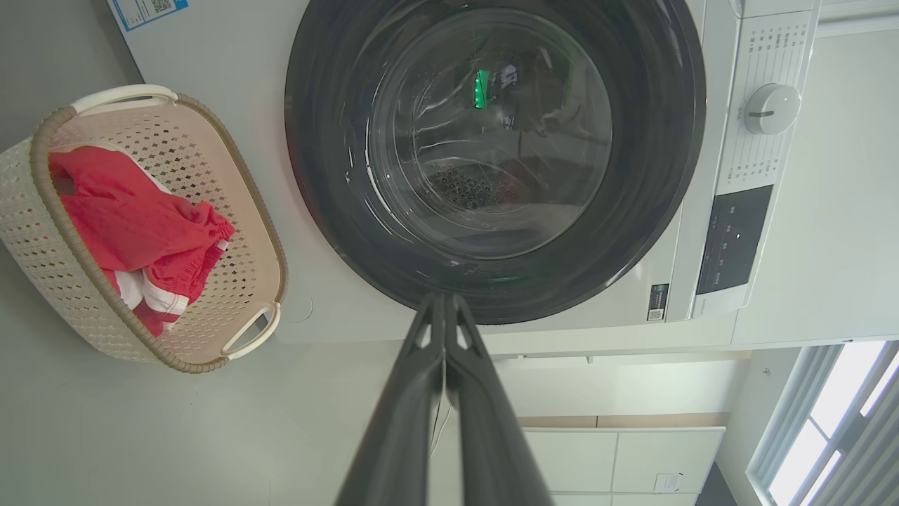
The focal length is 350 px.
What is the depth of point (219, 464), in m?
0.51
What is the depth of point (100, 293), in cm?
26.6
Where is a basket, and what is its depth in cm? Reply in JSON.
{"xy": [160, 127], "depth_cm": 38.5}
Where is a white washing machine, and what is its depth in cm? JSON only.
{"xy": [522, 159], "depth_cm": 44.5}
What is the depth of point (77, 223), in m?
0.28
